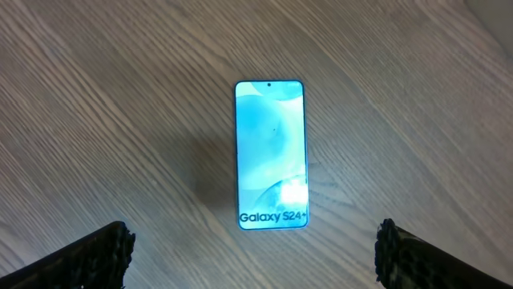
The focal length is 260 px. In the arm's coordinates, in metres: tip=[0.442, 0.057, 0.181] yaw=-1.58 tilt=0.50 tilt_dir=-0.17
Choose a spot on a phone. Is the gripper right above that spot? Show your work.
Phone: pixel (272, 154)
Spot straight below the gripper: (241, 184)
Gap right in the picture ≈ 0.032 m
Gap up in the picture ≈ 0.031 m
Picture right, in the arm's axes = (cos(yaw), sin(yaw)) = (cos(-1.58), sin(-1.58)) = (-0.009, -1.000)
Picture up, in the arm's axes = (-sin(yaw), cos(yaw)) = (1.000, -0.009)
Move = gap right * picture right + gap up * picture up = 0.032 * (-0.009, -1.000) + 0.031 * (1.000, -0.009) = (0.031, -0.032) m
New position = tip + move = (0.442, 0.057) + (0.031, -0.032) = (0.473, 0.025) m
Distance to move = sqrt(0.031^2 + (-0.032)^2) = 0.045 m
Lined up (within 0.02 m)? 0.045 >= 0.02, so no
